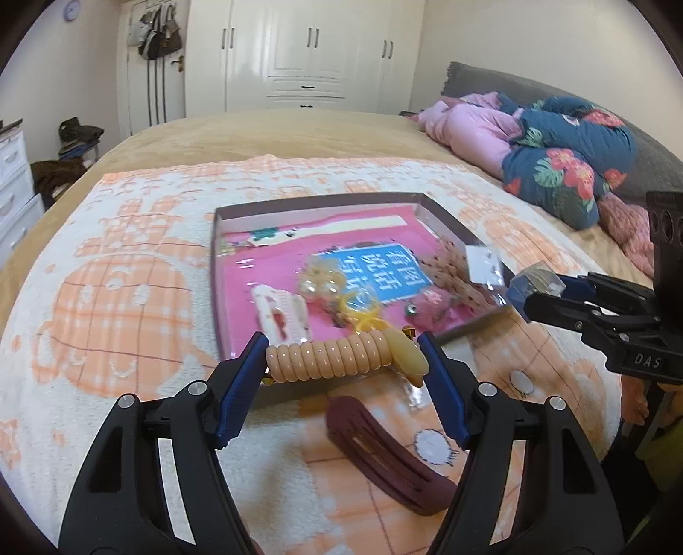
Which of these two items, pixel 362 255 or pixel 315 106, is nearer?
pixel 362 255

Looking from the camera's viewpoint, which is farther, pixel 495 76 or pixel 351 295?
pixel 495 76

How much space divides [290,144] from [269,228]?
0.464m

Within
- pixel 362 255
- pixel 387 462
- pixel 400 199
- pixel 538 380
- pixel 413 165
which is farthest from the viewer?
pixel 413 165

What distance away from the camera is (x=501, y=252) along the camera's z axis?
353 millimetres

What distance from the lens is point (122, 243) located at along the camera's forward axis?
0.868ft

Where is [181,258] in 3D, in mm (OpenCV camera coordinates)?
(-183, -16, 263)

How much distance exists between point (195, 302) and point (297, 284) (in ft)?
0.331

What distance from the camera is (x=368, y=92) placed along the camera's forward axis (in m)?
2.291

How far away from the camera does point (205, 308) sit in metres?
0.220

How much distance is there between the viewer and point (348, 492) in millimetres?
121

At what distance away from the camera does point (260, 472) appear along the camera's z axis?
12.4 cm

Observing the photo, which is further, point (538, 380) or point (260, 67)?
point (260, 67)

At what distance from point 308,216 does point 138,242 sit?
236mm

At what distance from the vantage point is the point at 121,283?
21.4 cm

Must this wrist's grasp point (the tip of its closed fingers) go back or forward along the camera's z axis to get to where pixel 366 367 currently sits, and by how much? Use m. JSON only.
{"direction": "back", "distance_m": 0.026}

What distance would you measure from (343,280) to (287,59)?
103.06 inches

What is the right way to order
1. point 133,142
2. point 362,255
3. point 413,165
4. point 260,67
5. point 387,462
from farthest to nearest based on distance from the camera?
point 260,67 > point 133,142 > point 413,165 > point 362,255 > point 387,462

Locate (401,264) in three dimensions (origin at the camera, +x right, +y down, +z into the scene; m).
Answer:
(0.070, -0.009, 0.300)

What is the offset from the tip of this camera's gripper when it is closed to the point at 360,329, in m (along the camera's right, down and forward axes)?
(0.016, 0.011, 0.076)

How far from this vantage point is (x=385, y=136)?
934 millimetres

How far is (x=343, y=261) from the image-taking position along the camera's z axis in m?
0.288

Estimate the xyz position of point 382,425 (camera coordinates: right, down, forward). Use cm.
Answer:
(2.9, 10.8, 16.1)

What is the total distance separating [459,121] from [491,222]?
2.030 feet

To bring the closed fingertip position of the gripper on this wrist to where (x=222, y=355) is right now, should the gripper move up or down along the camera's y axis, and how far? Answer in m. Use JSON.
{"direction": "down", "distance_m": 0.020}

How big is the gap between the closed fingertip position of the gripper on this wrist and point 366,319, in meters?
0.088

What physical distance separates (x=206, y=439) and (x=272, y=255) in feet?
0.804
